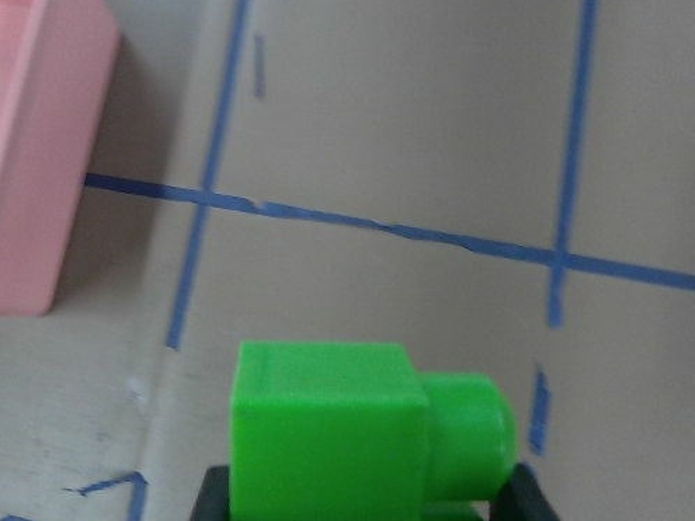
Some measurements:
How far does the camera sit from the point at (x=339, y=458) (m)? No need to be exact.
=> It's 0.13 m away.
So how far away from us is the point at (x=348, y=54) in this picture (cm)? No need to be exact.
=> Roughly 45 cm from the viewpoint.
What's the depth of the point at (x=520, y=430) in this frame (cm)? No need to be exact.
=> The camera is 40 cm from the point at (x=520, y=430).
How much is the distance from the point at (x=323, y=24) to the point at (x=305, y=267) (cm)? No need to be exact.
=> Somewhere around 17 cm.
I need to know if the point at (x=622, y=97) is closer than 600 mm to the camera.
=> Yes.
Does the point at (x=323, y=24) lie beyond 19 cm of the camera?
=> Yes.
